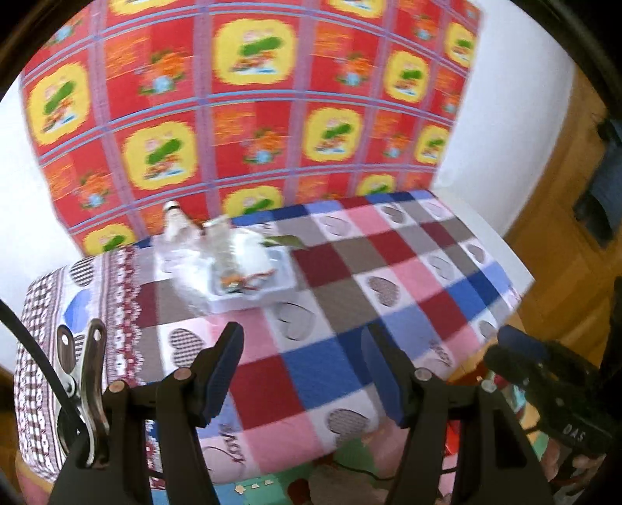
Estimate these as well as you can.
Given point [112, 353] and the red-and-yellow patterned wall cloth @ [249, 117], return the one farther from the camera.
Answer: It would be the red-and-yellow patterned wall cloth @ [249, 117].
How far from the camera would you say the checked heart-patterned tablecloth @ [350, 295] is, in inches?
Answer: The checked heart-patterned tablecloth @ [350, 295] sits about 12.9 inches away.
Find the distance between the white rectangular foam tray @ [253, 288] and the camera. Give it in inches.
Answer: The white rectangular foam tray @ [253, 288] sits about 11.4 inches away.
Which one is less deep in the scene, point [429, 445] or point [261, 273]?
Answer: Point [429, 445] is in front.
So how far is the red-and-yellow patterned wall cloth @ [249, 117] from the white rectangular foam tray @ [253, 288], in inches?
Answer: They're about 9.6 inches apart.
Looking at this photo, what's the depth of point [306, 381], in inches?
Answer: 9.7 inches, roughly.
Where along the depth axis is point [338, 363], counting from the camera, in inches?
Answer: Maybe 10.4 inches.
